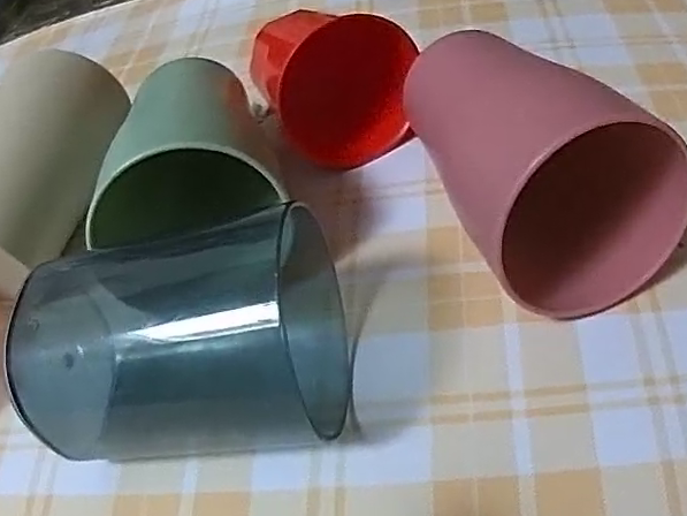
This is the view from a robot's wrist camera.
Sliding the dark teal translucent cup at column 189, row 343 straight sideways in the image until it meets the beige cup at column 54, row 115, which direction would it travel: left or right? Answer: left
Reading across the image the way English is read, which one comes earlier, the beige cup at column 54, row 115 or the dark teal translucent cup at column 189, row 343? Answer: the beige cup
If the beige cup at column 54, row 115 and the dark teal translucent cup at column 189, row 343 were towed in a line straight toward the camera, would the dark teal translucent cup at column 189, row 343 be in front? Answer: yes
If someone said the dark teal translucent cup at column 189, row 343 is farther from the camera than the beige cup at column 54, row 115, would they be right or wrong? Answer: wrong
